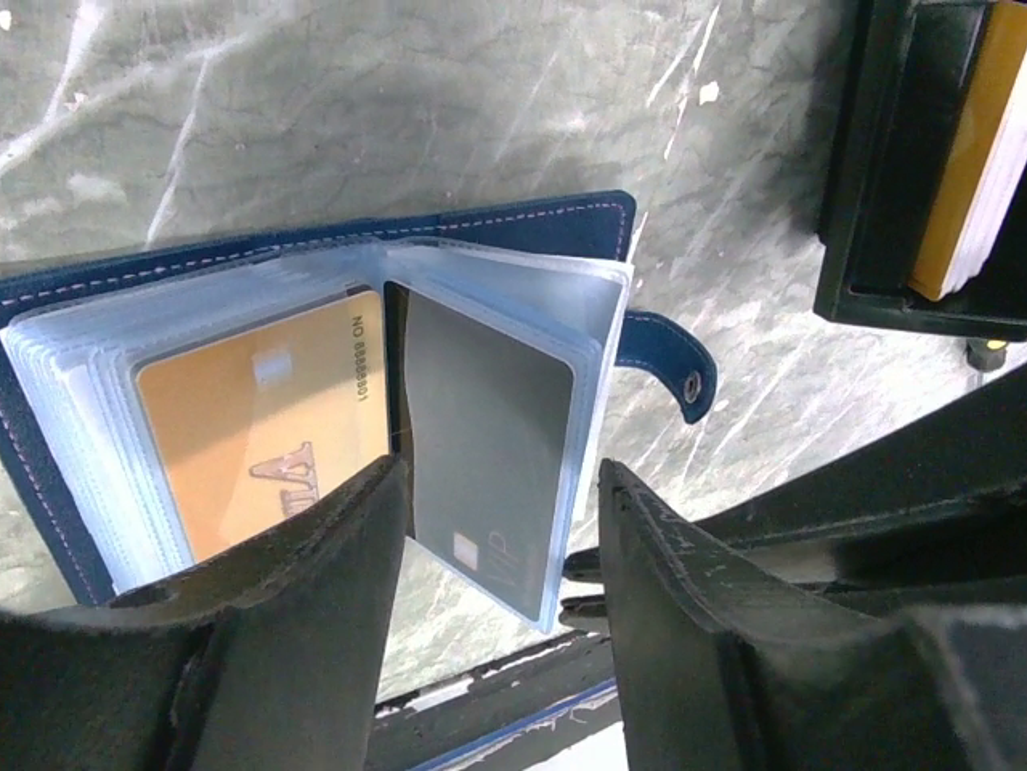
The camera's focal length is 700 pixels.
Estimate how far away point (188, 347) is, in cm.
13.4
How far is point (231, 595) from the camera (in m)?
0.08
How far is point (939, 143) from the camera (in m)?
0.20
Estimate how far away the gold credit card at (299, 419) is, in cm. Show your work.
Real span: about 5.3 cm
Endpoints: (164, 465), (386, 390)
Span in pixels = sqrt((386 - 164)^2 + (465 - 390)^2) = 234 px
Distance = focal length * real span / span in pixels = 700 * 5.3 / 234 = 15.9 cm
